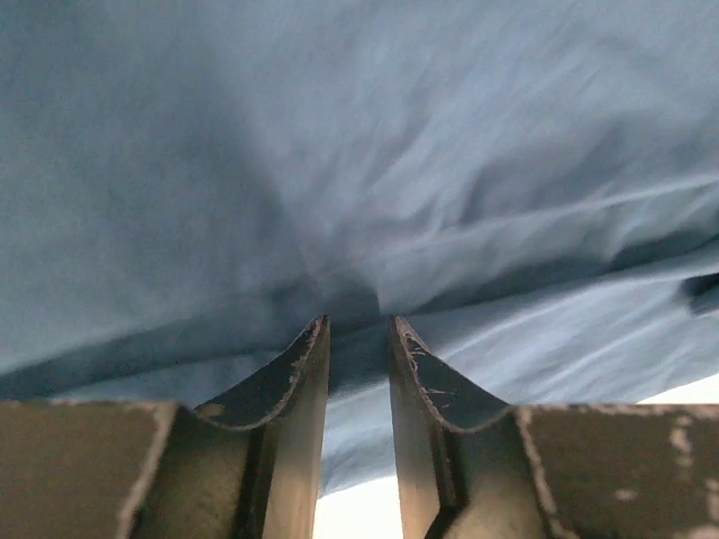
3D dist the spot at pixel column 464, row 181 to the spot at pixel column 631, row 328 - 11.9 cm.
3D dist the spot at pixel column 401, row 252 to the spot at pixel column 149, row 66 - 8.7 cm.
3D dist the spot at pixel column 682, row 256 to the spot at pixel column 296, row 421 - 17.7 cm.
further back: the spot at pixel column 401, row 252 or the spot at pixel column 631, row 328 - The spot at pixel column 631, row 328.
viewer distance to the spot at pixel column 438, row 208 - 14.0 cm.
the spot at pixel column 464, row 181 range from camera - 13.7 cm.
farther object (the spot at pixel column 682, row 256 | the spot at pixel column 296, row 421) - The spot at pixel column 682, row 256.
